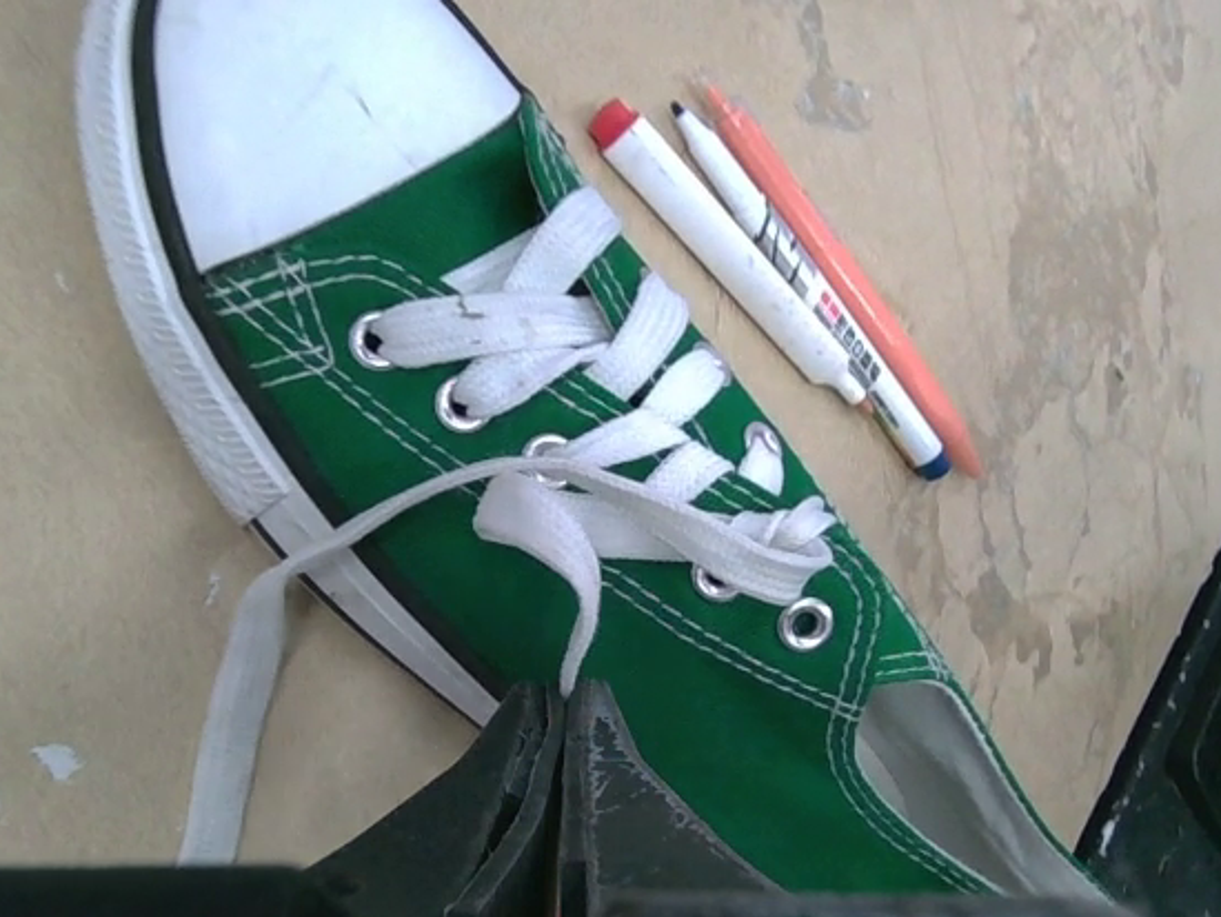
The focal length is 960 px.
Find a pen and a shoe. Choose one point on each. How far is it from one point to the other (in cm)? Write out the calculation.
Pen: pixel (893, 409), depth ≈ 27.5 cm
Shoe: pixel (473, 427), depth ≈ 15.5 cm
Offset in the image plane ≈ 10.5 cm
Depth offset = 27.5 - 15.5 = 12.0 cm
Total distance = sqrt(offset in the image plane^2 + depth offset^2) = sqrt(10.5^2 + 12.0^2) = 15.9 cm
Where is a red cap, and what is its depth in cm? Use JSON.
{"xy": [618, 116], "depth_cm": 22.7}
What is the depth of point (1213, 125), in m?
0.458
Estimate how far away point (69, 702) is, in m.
0.156
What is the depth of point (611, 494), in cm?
15.5
